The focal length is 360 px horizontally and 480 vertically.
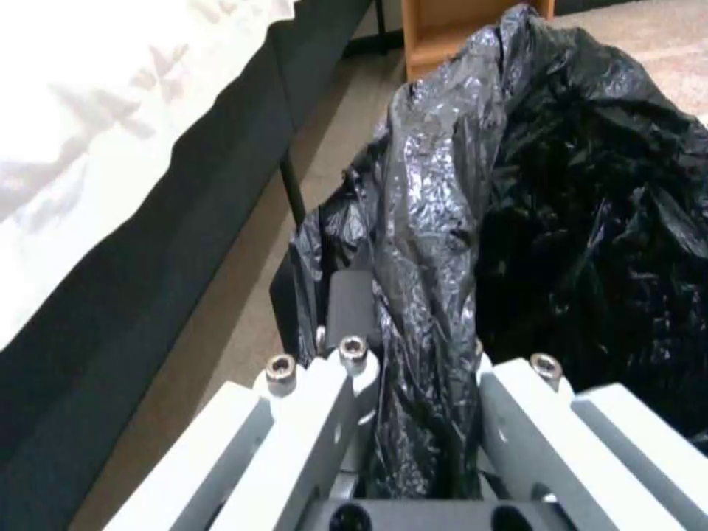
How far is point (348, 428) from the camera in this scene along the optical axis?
0.090 meters

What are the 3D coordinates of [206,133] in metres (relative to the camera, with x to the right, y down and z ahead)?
(-0.154, -0.102, 0.378)

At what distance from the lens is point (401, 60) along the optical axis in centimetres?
133.1

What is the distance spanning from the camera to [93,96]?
0.192 metres

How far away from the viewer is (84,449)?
0.255 m

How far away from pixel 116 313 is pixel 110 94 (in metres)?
0.133

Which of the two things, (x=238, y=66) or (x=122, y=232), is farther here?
(x=238, y=66)

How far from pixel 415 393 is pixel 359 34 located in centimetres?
153.9

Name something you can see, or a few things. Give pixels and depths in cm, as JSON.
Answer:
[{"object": "black liner bag", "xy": [436, 243], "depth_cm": 9.7}]

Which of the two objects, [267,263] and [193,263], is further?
[267,263]

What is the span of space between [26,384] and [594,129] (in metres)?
0.328

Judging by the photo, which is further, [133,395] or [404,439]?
[133,395]

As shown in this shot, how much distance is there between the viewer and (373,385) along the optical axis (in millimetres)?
93

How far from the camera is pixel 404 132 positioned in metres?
0.111

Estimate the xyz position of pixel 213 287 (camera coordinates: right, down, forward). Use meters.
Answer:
(-0.274, 0.035, 0.707)

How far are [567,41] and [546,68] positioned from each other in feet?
0.047

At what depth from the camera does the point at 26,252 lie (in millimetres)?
177

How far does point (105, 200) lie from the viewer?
0.215m
